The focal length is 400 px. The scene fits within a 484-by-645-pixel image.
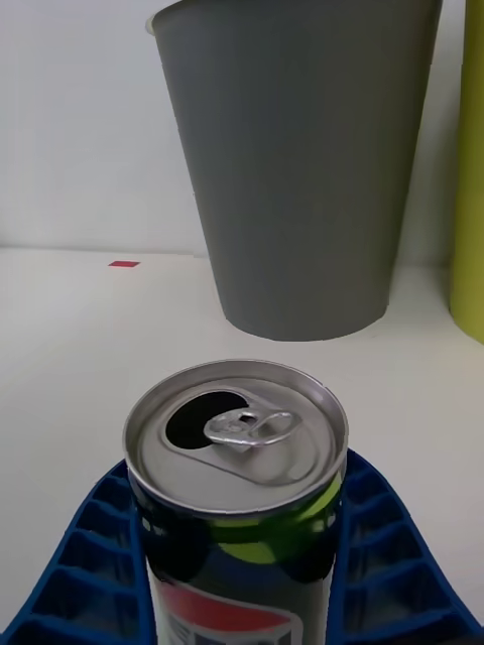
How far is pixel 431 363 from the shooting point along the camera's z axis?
27.6 cm

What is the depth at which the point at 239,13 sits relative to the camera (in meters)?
0.205

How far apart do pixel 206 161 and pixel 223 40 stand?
0.072m

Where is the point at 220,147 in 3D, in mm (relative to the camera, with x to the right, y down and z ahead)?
(-11, -115, 256)

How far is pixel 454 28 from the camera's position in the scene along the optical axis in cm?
32.6

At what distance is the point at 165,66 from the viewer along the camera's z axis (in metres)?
0.259

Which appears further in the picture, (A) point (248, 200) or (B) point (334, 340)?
(B) point (334, 340)

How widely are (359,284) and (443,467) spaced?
14.6 cm

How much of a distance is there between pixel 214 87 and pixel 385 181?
4.98 inches

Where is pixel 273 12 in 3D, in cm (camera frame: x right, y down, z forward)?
(1.8, -16.1, 20.1)

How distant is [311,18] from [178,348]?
0.235 meters

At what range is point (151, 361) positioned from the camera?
316 millimetres

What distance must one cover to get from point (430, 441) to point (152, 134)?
448mm

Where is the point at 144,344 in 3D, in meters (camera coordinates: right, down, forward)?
(-0.080, 0.016, 0.342)

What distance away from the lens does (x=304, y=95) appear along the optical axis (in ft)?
0.732

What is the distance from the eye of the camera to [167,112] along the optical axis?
0.458 m

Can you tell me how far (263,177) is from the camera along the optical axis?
254 mm

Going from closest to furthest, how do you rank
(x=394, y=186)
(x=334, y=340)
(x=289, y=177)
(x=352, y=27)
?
(x=352, y=27) < (x=289, y=177) < (x=394, y=186) < (x=334, y=340)

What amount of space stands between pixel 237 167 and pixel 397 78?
0.353ft

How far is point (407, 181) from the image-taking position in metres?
0.292

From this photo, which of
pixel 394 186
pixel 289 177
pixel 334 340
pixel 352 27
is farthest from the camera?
pixel 334 340

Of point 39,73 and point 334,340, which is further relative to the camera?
point 39,73

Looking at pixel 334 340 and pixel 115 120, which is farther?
pixel 115 120
